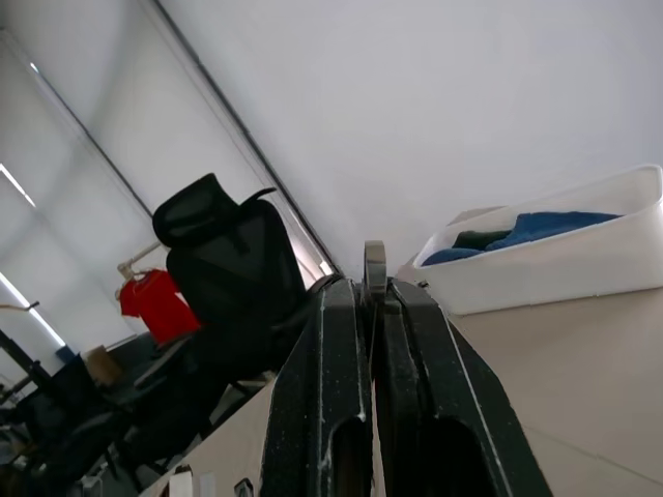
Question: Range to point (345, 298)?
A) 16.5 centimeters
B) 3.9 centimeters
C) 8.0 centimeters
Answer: C

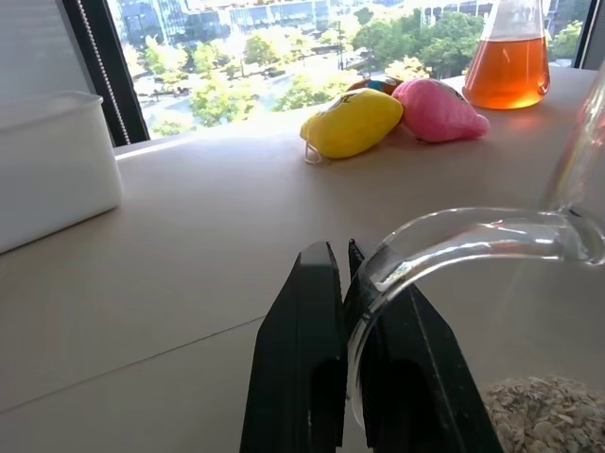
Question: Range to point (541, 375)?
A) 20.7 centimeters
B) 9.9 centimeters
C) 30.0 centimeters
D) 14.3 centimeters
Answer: D

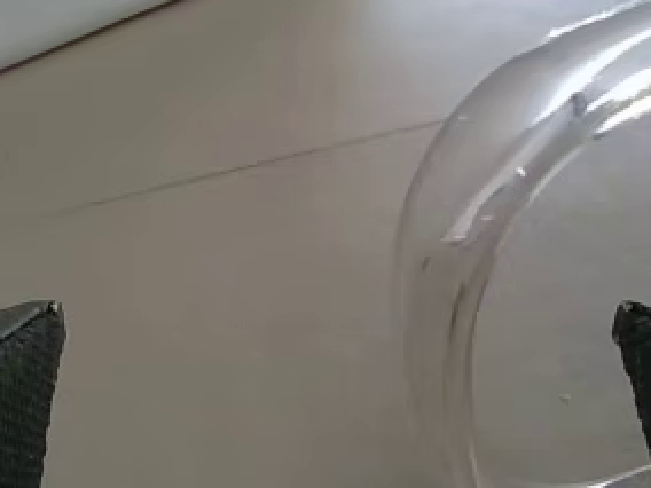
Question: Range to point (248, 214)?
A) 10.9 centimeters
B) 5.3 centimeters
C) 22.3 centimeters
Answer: C

